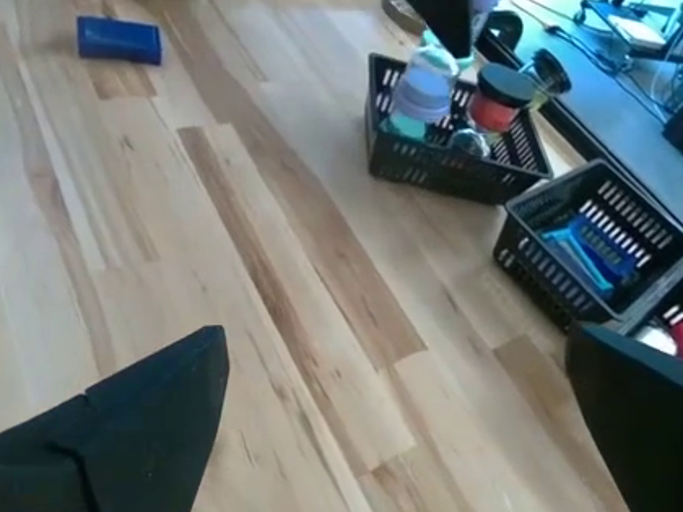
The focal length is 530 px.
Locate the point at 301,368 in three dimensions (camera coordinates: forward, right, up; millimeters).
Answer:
(311, -23, -66)

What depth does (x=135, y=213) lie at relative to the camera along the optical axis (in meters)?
0.343

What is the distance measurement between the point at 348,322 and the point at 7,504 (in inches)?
11.65

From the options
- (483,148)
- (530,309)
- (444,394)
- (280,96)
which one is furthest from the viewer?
(280,96)

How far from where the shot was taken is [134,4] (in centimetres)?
48.4

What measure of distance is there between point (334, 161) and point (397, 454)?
0.237m

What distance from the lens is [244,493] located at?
0.260 meters

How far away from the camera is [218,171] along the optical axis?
38.8cm

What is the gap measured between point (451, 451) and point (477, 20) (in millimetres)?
264

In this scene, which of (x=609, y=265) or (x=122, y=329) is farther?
(x=609, y=265)

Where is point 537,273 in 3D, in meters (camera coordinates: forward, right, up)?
(0.383, 0.145, -0.013)

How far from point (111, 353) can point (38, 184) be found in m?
0.129

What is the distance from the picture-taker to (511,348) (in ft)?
1.206

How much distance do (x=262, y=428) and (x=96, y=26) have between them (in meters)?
0.343

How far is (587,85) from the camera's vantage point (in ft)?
8.965

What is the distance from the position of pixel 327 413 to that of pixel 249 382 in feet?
0.155

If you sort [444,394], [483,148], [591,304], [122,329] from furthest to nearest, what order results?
[483,148]
[591,304]
[444,394]
[122,329]

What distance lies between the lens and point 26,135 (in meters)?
0.355

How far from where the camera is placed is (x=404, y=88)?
0.390 metres

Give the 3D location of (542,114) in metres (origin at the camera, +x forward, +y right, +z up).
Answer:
(0.594, 0.231, 0.163)

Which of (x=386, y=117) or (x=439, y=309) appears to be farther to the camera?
(x=386, y=117)

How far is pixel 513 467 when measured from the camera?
312 mm

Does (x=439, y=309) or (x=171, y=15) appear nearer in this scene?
(x=439, y=309)
